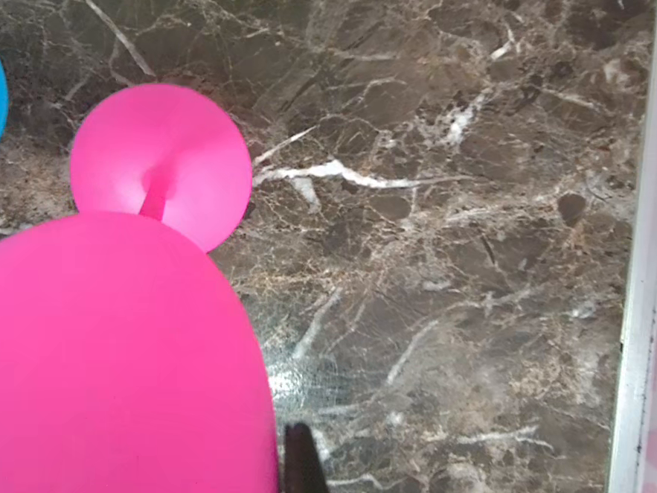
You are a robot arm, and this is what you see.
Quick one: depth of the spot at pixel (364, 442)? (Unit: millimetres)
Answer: 291 mm
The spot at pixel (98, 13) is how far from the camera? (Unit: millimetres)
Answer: 193 mm
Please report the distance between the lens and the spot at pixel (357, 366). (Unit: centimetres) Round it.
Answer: 28 cm
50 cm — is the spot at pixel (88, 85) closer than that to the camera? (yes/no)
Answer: Yes
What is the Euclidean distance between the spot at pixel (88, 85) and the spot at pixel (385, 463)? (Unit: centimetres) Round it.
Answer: 24 cm
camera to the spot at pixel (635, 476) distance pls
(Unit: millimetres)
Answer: 417 mm
